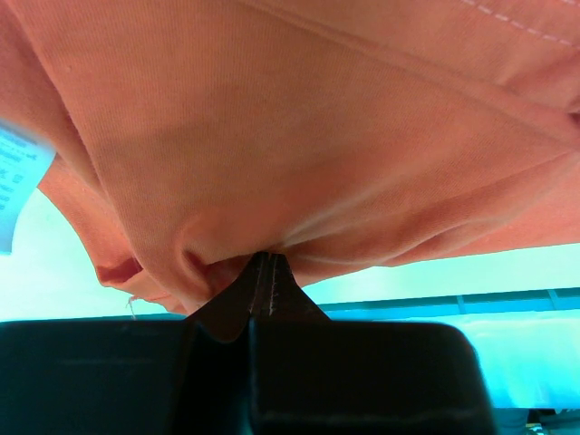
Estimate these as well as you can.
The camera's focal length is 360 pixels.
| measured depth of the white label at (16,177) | 98mm. |
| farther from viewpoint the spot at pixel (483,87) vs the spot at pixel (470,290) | The spot at pixel (470,290). |
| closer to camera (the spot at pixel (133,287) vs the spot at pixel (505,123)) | The spot at pixel (505,123). |
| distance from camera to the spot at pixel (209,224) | 129mm. |
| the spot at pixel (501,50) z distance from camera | 76mm. |
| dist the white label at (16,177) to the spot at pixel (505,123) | 131mm. |
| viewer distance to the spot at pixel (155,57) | 81mm. |
